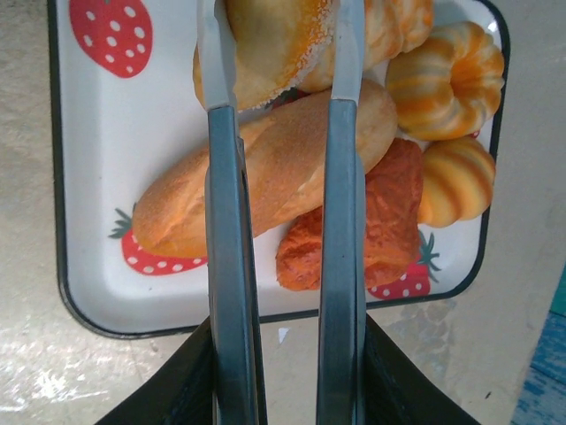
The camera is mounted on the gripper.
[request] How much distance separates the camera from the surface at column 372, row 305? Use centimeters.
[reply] 29.3 cm
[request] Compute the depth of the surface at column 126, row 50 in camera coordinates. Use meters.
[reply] 0.211 m
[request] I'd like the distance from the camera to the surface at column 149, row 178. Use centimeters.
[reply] 22.6 cm
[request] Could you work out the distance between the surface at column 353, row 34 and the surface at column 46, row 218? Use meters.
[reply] 0.210 m
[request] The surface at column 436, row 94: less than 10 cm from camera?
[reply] no
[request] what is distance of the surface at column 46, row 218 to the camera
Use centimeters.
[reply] 21.1 cm
